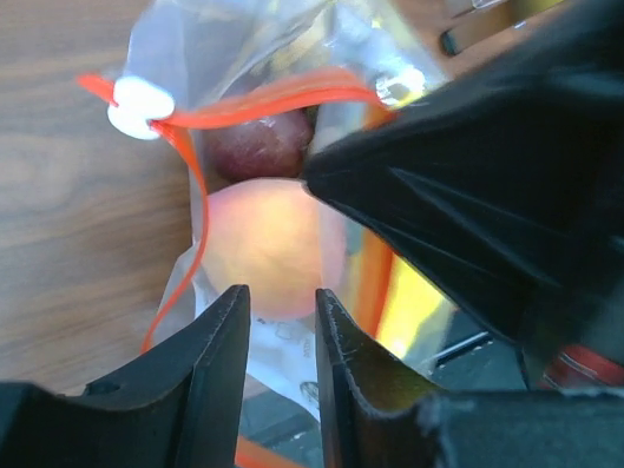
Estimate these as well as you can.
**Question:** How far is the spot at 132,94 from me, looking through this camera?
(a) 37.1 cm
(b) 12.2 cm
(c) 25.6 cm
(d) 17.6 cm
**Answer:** b

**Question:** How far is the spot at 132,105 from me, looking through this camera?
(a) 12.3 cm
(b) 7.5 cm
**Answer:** a

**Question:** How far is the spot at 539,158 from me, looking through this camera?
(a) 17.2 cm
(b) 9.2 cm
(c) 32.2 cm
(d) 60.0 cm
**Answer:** b

